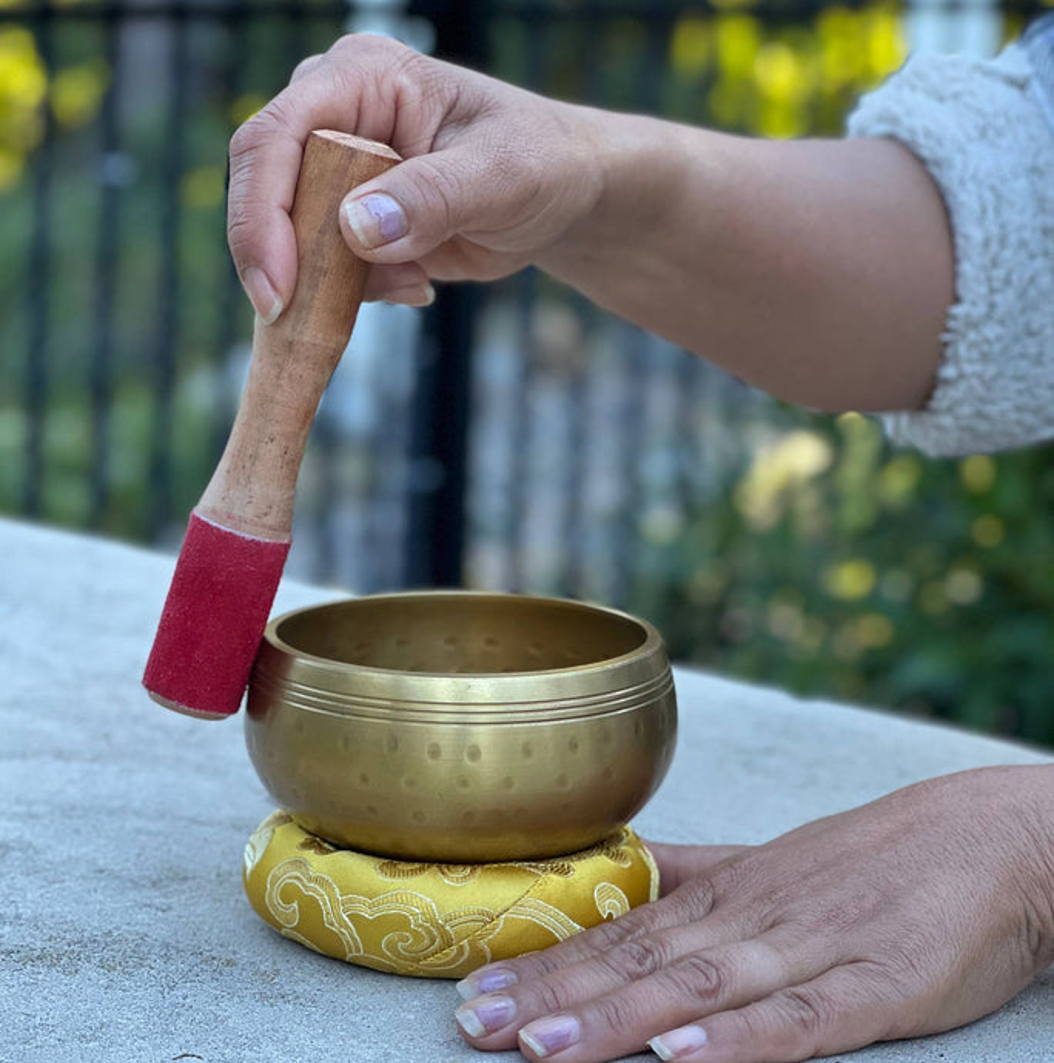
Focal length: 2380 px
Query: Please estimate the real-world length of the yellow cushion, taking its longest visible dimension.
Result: about 4.5 in
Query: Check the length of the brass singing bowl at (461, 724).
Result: about 4.8 in
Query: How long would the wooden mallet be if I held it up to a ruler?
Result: about 6.9 in
